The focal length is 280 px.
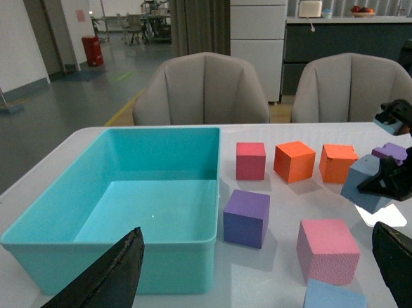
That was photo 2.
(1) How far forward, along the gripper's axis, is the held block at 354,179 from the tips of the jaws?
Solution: around 27.6 cm
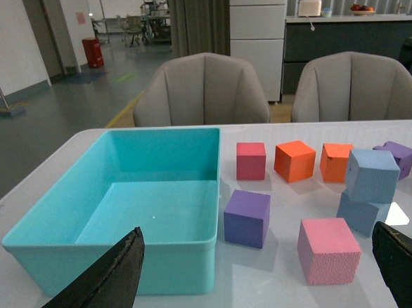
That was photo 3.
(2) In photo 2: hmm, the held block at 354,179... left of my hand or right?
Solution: right
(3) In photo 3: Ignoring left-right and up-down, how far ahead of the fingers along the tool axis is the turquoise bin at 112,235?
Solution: around 25.6 cm
